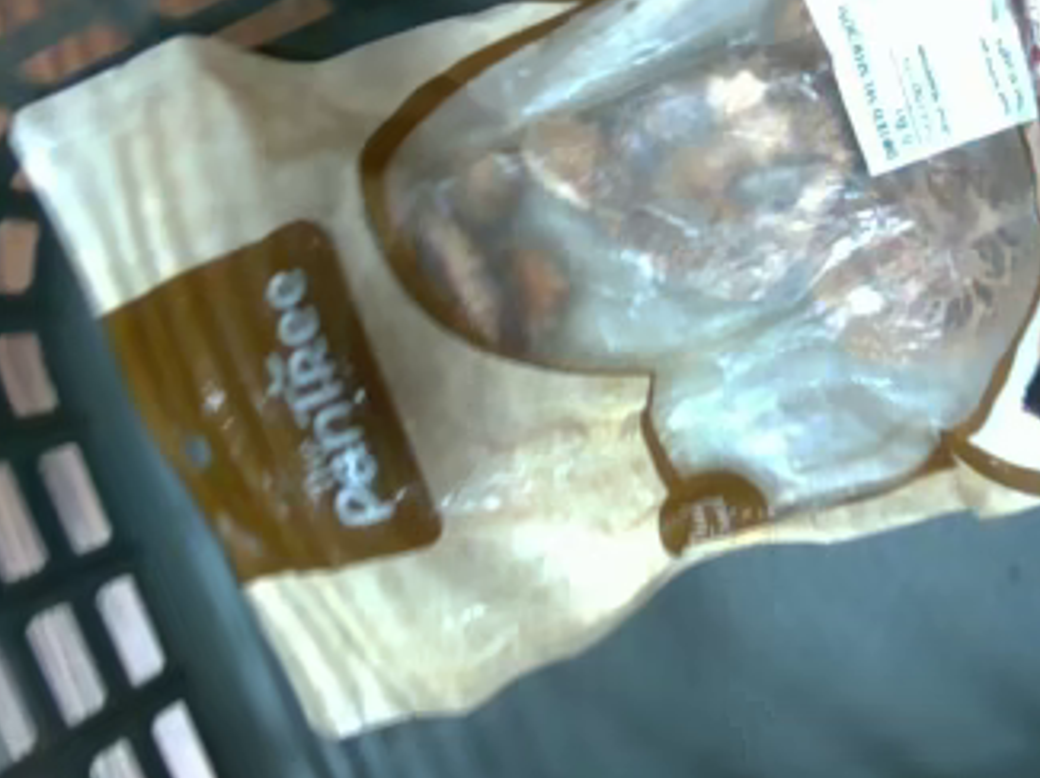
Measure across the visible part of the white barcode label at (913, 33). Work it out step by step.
Physical span ≈ 3.5 cm
Endpoints: (832, 61), (1008, 1)
Span in the image = sqrt((1008 - 832)^2 + (61 - 1)^2) = 186 px
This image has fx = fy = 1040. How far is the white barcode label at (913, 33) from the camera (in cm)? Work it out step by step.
Distance from the camera = focal length * physical span / span in the image = 1040 * 3.5 / 186 = 19.6 cm
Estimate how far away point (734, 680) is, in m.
0.26
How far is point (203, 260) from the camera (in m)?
0.21
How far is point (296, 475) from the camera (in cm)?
22.1
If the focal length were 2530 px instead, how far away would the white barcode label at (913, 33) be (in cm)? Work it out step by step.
Distance from the camera = focal length * physical span / span in the image = 2530 * 3.5 / 186 = 47.6 cm
